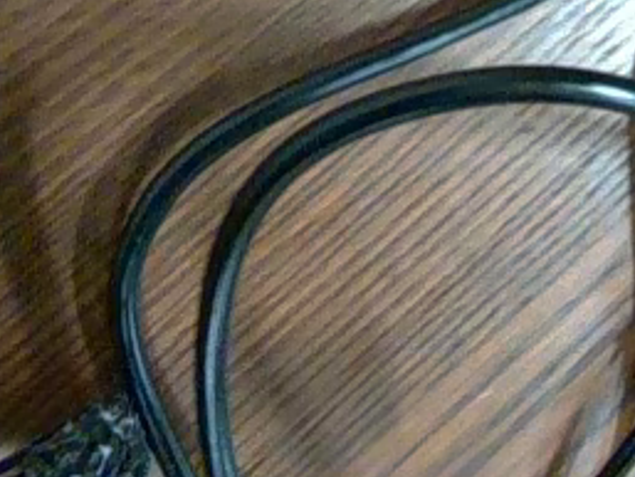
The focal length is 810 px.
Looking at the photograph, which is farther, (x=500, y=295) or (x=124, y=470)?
(x=500, y=295)

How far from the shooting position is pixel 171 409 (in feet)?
0.35

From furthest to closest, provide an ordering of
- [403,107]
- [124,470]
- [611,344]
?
[611,344], [403,107], [124,470]

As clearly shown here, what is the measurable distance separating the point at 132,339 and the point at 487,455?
59 millimetres

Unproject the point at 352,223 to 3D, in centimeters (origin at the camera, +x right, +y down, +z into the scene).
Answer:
(0.5, -0.2, 10.7)

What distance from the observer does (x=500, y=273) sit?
4.56 inches

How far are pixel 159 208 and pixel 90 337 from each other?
18mm

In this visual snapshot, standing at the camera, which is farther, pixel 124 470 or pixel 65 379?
pixel 65 379

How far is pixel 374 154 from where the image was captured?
4.13 inches

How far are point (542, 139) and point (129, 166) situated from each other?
0.06 metres

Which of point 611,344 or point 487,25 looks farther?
point 611,344

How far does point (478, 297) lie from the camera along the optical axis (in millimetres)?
116

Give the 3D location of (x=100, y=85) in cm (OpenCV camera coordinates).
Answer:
(-2.4, -1.7, 9.3)

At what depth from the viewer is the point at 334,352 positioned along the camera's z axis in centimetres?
11.2

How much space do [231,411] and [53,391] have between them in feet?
0.07

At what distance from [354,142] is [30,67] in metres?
0.04

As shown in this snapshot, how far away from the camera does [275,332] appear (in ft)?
0.36

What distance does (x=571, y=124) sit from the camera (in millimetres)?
112

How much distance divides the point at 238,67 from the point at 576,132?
5.0cm

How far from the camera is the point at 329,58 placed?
9.9cm

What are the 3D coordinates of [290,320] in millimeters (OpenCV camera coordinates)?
(-3, 11, 109)

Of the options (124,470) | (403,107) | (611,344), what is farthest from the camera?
(611,344)

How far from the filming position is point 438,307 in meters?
0.12
